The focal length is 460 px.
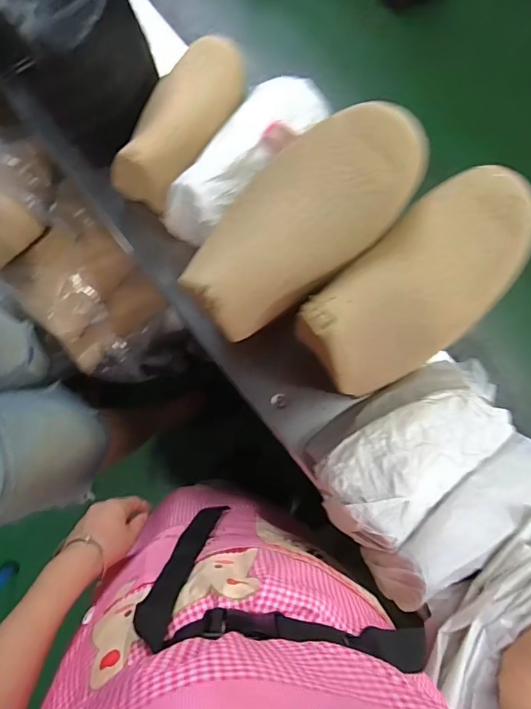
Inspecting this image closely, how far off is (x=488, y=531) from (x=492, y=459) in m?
0.076

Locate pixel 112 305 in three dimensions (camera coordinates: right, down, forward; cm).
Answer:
(-26.1, -8.4, 77.7)

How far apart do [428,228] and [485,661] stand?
47.1 centimetres

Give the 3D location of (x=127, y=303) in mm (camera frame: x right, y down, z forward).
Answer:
(-238, -87, 790)

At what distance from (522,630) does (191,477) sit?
816 millimetres

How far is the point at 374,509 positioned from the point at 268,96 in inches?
18.99

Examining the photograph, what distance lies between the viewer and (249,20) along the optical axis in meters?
0.780

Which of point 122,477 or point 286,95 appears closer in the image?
point 286,95

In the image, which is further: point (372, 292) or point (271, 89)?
point (271, 89)

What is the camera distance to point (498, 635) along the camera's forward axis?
0.510 metres

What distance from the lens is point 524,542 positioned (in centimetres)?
49.8

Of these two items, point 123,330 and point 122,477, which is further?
point 122,477

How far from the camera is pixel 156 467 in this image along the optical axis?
3.811 ft

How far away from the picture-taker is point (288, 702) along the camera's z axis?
20.1 cm

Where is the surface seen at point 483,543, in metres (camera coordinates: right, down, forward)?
(0.232, 0.202, 0.492)

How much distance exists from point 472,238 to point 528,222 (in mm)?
44

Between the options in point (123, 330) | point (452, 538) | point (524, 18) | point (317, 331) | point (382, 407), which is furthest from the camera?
point (524, 18)

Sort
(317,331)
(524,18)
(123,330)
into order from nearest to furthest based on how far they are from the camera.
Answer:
(317,331), (123,330), (524,18)

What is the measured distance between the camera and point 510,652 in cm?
50.4

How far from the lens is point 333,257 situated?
0.382 meters

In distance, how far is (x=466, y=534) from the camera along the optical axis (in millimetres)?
485

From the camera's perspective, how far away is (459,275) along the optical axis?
0.391 metres

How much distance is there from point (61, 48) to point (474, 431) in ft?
1.929
